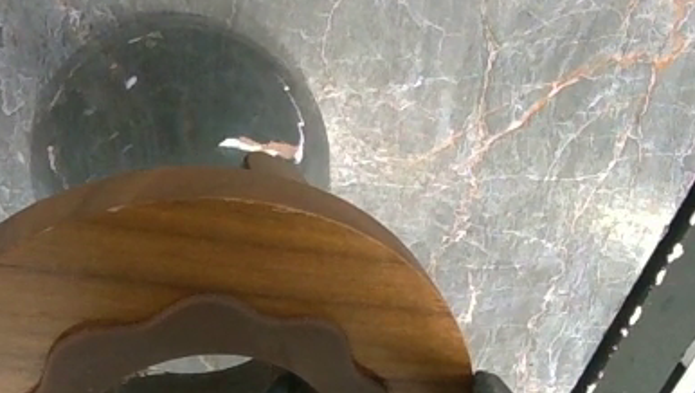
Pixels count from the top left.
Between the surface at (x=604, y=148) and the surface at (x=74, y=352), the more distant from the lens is the surface at (x=604, y=148).
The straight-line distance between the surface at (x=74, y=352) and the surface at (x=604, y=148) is 0.227 metres.
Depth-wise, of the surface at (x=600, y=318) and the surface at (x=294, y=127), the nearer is the surface at (x=294, y=127).
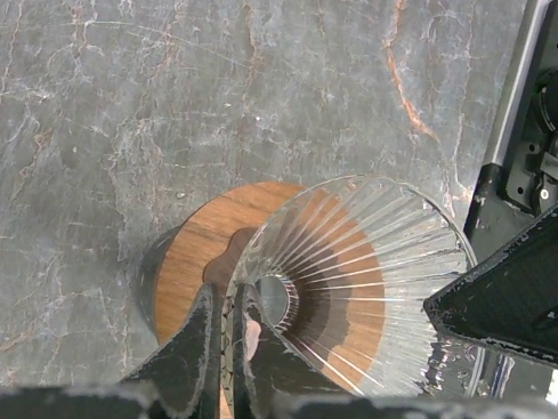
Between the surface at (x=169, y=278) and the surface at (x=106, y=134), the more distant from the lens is the surface at (x=106, y=134).
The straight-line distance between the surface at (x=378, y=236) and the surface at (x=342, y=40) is 0.245 metres.
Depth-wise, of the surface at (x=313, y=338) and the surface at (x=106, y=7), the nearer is the surface at (x=313, y=338).
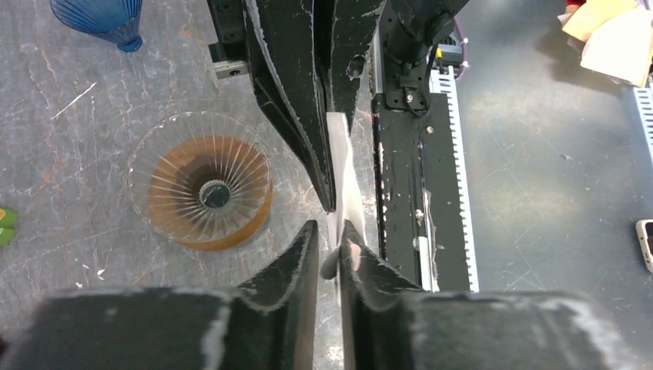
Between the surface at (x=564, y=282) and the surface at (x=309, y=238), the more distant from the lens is the surface at (x=564, y=282).
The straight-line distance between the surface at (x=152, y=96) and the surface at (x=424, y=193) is 0.387 metres.
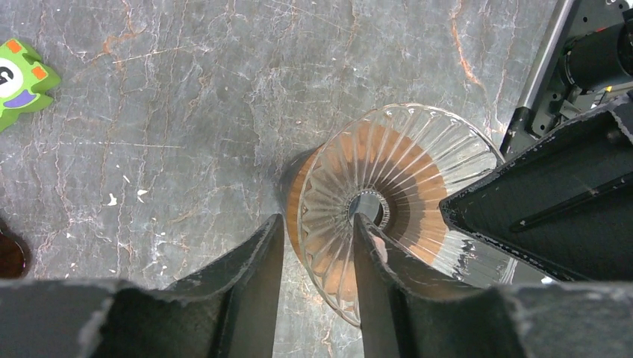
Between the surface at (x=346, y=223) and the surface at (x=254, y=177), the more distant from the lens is the surface at (x=254, y=177).
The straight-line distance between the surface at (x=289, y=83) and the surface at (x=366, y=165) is 0.171 metres.
